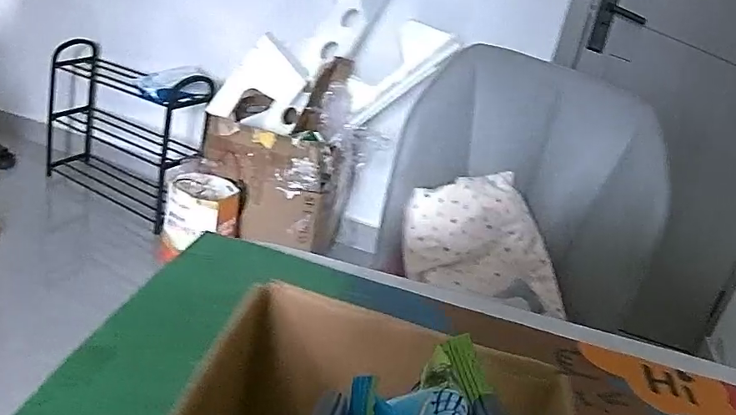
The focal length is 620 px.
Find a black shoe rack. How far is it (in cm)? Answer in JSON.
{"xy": [133, 179], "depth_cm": 212.3}
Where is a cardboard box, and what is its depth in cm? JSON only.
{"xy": [291, 344], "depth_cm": 30.5}
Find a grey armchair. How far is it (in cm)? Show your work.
Location: (583, 144)
Edges: (398, 145), (665, 220)
Span in pixels = sqrt((665 - 398)^2 + (220 - 145)^2) = 277 px
Physical span: about 46.4 cm
Depth = focal length * physical span / span in pixels = 620 * 46.4 / 277 = 103.9 cm
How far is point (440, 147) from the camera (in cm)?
103.0
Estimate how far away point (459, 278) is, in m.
1.000
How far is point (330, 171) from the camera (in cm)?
181.0
